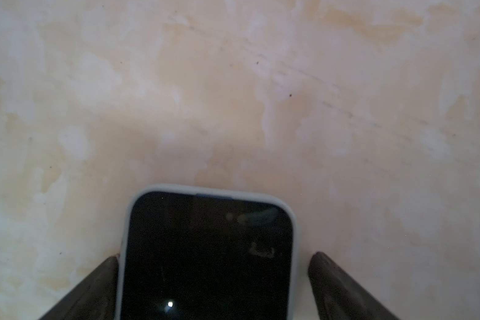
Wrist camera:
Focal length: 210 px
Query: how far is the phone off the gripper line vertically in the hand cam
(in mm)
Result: 5 mm up
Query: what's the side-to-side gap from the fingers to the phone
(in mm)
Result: 2 mm left
